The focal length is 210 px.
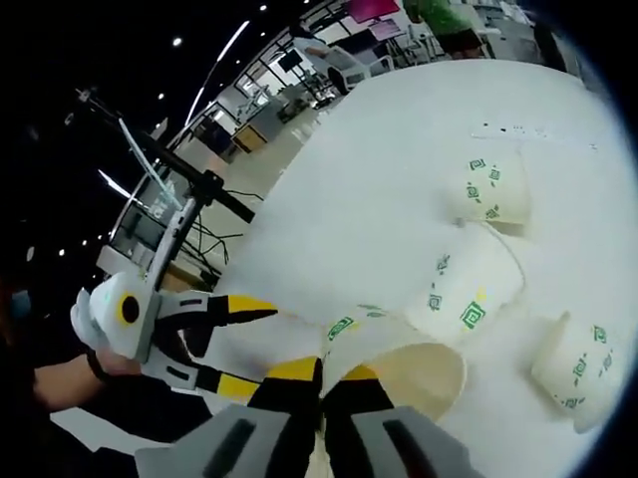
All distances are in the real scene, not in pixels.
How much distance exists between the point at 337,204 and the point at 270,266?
150 millimetres

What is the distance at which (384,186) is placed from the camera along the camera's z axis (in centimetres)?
27.3

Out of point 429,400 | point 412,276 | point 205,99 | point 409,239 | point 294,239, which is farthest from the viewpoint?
point 205,99

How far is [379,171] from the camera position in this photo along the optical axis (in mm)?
297

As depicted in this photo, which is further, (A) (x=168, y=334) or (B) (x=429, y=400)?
(A) (x=168, y=334)

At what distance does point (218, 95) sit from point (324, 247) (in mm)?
5688

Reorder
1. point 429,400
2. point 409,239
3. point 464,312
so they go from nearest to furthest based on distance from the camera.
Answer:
point 429,400 < point 464,312 < point 409,239

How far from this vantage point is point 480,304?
13.5 centimetres

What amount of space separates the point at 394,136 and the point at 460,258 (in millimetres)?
264

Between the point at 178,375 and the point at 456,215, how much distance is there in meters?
0.32

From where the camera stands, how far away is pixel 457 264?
0.545ft

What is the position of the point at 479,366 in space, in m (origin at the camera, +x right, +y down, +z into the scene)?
(0.127, 0.092, 0.110)

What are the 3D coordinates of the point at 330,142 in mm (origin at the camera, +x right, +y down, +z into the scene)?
(22, -266, 457)

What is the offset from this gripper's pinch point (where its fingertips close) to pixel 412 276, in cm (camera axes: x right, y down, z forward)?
(7.8, -3.1, 6.2)

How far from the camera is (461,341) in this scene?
132 millimetres

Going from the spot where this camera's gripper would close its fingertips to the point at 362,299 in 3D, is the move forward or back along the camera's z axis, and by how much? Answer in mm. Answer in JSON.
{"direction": "forward", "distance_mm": 84}

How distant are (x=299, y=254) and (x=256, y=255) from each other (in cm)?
12.2

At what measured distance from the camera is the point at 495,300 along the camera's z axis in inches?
4.99

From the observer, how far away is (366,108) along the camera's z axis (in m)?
0.46

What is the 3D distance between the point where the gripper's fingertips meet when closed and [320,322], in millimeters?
104

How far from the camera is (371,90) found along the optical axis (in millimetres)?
535

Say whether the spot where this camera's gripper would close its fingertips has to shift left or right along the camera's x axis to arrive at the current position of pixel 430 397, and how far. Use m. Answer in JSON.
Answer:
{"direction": "right", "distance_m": 0.058}

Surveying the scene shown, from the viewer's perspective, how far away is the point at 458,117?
0.811 feet

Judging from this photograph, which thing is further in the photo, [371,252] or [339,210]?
[339,210]

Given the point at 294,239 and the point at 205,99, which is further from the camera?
the point at 205,99

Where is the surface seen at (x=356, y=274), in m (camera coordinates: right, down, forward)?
(0.040, 0.026, 0.233)

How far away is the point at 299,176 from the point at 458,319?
0.42 meters
